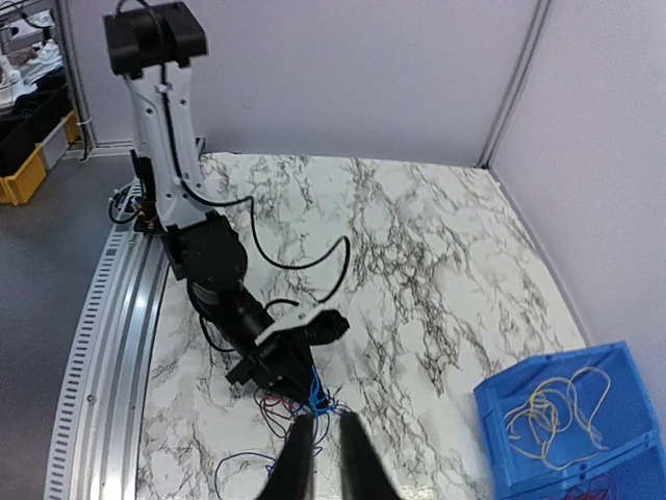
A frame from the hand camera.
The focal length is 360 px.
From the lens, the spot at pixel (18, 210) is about 57.0cm away.
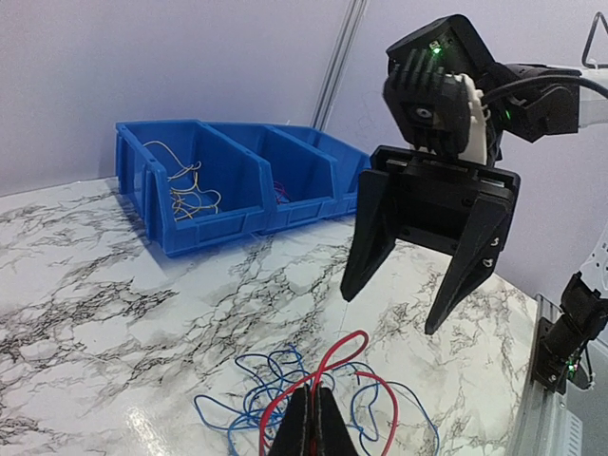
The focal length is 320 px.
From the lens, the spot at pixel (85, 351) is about 22.9cm away.
